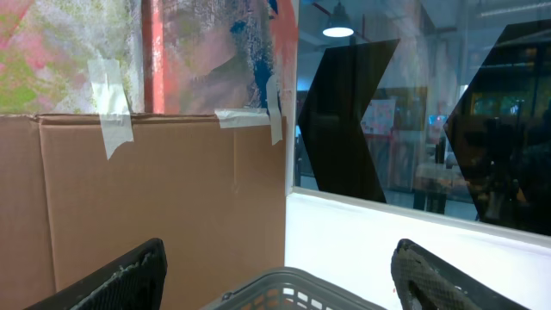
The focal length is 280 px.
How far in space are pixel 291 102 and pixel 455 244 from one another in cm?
57.1

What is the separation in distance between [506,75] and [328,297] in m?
0.584

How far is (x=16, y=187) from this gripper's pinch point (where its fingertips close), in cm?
46.2

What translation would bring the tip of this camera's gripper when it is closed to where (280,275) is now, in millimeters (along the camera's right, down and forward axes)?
(7, 226, 508)

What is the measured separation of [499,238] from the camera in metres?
0.591

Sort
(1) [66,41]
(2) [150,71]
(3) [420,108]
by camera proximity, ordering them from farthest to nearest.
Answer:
(3) [420,108] > (2) [150,71] > (1) [66,41]

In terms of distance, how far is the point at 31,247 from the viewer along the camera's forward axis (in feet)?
1.323

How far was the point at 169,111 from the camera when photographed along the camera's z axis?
556 millimetres

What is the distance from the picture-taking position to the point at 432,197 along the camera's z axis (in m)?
0.683

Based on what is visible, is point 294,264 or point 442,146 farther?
point 294,264

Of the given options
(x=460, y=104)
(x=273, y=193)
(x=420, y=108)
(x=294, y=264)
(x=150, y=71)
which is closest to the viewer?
(x=150, y=71)

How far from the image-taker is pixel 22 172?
387 millimetres

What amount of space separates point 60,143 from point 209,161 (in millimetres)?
284

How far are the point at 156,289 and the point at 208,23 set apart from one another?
623 mm

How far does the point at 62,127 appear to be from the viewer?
0.418m

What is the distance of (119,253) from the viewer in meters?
0.498

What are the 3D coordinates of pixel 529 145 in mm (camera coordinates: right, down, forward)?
(515, -19, 565)

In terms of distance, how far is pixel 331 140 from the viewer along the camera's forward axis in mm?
836

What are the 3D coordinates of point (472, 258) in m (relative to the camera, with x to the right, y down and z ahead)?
(0.434, 0.231, 0.618)

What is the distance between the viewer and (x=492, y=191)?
1.996 feet

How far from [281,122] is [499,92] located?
52.6cm

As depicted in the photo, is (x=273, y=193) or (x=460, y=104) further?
(x=273, y=193)

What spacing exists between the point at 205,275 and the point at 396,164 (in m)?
0.550

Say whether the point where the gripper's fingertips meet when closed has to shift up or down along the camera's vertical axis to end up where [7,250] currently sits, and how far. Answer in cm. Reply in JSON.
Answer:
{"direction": "down", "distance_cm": 9.8}

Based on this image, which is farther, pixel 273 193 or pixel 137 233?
pixel 273 193

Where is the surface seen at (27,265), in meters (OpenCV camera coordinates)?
(-0.364, 0.160, 0.402)

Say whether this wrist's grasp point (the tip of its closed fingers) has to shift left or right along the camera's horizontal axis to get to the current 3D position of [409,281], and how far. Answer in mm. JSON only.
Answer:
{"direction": "right", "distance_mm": 40}
